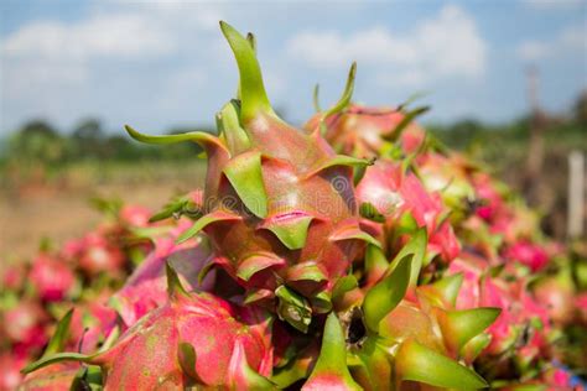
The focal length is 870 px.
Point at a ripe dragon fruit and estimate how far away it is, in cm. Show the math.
Pixel: (275, 199)
Opposite edges: (223, 24), (315, 311)
Apparent span = sqrt((315 - 223)^2 + (311 - 24)^2) = 301 px
Physical span: about 16.4 cm
Depth = focal length * physical span / apparent span = 870 * 16.4 / 301 = 47.4 cm
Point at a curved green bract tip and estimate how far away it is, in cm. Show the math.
Pixel: (248, 76)
Opposite edges: (226, 22), (256, 115)
Apparent span = sqrt((256 - 226)^2 + (115 - 22)^2) = 98 px
Physical span: about 5.4 cm
Depth = focal length * physical span / apparent span = 870 * 5.4 / 98 = 47.9 cm
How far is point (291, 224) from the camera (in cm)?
45.8
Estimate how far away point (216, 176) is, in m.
0.474
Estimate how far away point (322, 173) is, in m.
0.476
